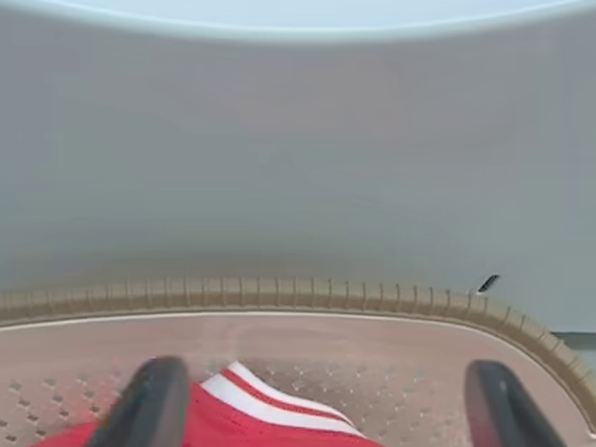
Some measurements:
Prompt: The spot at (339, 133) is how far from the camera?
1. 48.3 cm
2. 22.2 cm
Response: 2. 22.2 cm

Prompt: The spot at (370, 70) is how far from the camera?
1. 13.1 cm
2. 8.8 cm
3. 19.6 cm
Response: 3. 19.6 cm

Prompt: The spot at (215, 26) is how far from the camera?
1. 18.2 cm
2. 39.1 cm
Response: 1. 18.2 cm

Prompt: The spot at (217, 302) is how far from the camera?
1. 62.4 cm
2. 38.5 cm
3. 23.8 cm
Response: 3. 23.8 cm

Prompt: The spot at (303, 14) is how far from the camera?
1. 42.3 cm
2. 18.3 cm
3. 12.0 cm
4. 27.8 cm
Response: 2. 18.3 cm

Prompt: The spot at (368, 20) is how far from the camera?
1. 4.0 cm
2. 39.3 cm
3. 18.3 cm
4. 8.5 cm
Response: 3. 18.3 cm

